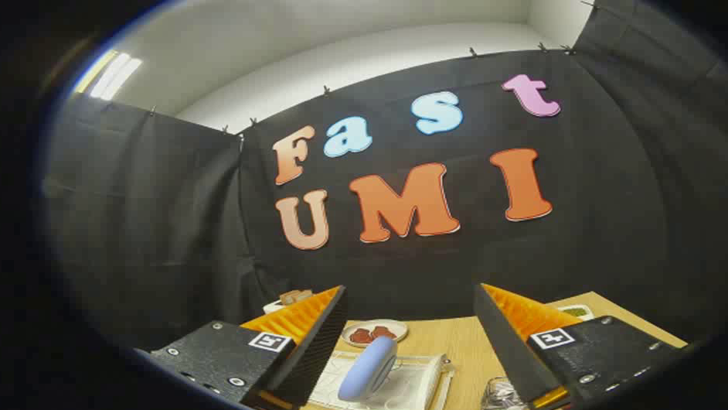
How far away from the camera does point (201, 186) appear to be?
107.5cm

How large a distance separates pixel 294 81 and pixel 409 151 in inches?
36.47

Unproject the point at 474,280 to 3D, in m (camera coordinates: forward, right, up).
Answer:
(0.685, 0.329, -0.267)

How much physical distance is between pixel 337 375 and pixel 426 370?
20.4cm

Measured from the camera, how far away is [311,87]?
1.188m

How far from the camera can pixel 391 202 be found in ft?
2.727

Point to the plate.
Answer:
(367, 369)

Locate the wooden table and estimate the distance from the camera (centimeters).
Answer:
[463, 354], 48.2 centimeters

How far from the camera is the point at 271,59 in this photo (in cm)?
139.0

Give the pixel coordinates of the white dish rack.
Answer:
[413,393]

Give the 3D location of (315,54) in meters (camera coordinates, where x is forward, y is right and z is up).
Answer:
(1.256, -0.334, 1.025)

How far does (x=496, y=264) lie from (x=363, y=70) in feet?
3.769

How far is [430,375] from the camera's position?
387 mm

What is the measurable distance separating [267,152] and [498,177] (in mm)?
1012

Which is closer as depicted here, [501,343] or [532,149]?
[501,343]

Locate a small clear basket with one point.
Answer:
(502, 396)

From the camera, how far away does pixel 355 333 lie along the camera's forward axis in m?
0.698

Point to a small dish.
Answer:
(375,333)

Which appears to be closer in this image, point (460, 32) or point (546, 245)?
point (546, 245)

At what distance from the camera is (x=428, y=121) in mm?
803

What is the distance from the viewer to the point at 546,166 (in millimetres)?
623
